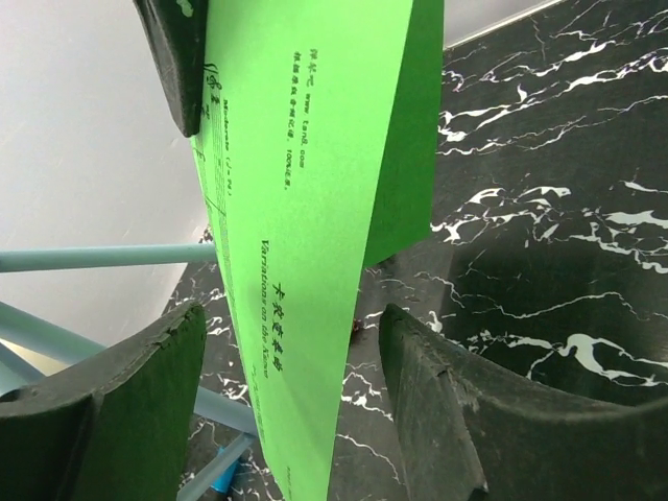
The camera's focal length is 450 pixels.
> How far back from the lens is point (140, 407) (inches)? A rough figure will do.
Estimated at 3 inches.
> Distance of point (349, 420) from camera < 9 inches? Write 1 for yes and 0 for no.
0
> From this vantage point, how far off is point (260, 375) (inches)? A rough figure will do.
It's about 7 inches away.
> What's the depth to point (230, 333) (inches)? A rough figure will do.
21 inches.
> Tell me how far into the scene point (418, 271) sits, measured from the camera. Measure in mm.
The depth is 381 millimetres.
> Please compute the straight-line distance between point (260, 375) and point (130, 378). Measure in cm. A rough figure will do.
Somewhere around 9 centimetres.
